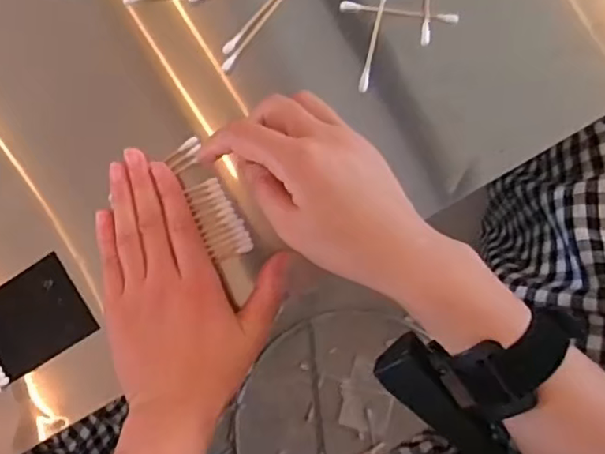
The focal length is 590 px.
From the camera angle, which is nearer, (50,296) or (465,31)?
(50,296)

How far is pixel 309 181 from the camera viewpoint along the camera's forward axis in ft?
1.032

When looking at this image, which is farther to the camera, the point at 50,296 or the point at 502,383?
the point at 50,296

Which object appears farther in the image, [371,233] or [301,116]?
[301,116]

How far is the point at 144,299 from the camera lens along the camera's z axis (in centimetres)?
35.8

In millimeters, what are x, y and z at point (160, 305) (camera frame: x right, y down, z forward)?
(-88, 48, 357)

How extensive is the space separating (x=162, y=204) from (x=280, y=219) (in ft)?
0.278

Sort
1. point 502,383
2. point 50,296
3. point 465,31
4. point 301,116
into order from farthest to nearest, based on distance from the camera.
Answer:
point 465,31, point 50,296, point 301,116, point 502,383

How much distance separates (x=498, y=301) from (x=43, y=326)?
0.919ft

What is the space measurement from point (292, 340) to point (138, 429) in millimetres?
561

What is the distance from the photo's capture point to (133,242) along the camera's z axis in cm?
36.3

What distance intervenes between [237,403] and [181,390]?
0.573 metres

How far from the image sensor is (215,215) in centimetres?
37.8

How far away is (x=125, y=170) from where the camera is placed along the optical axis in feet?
1.201

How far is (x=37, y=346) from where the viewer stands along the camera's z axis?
1.256 ft

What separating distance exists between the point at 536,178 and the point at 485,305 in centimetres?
17.1

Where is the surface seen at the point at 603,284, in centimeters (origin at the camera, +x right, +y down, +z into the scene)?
(16.9, 3.2, 36.9)

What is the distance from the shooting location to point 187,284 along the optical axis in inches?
14.11

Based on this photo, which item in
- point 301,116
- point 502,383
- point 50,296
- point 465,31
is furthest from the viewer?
point 465,31

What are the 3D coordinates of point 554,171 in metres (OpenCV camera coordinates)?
(0.170, -0.040, 0.433)

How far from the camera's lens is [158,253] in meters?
0.361

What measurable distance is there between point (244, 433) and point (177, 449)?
23.05 inches

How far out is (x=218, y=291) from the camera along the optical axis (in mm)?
362
